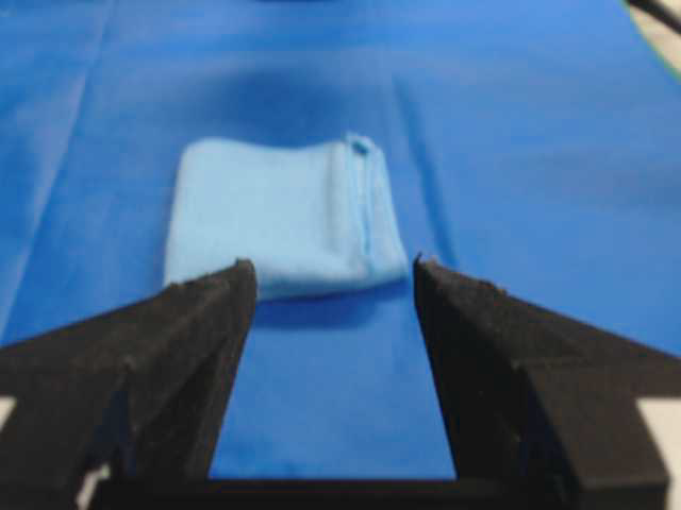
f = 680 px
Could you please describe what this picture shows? A folded light blue cloth is lying on a darker blue covering.
If I'm looking through this camera, how far away is the point at x=208, y=446? Reply in plain English. Close to 13.0 centimetres.
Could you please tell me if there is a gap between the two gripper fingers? Yes, there is.
For this image, determine the depth of the point at x=563, y=194. Reply in plain English. About 47.8 centimetres.
How distant is the towel @ x=279, y=218 from the point at x=280, y=267? Reply in plain English. About 4.7 centimetres, straight-line.
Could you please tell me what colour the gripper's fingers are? Black
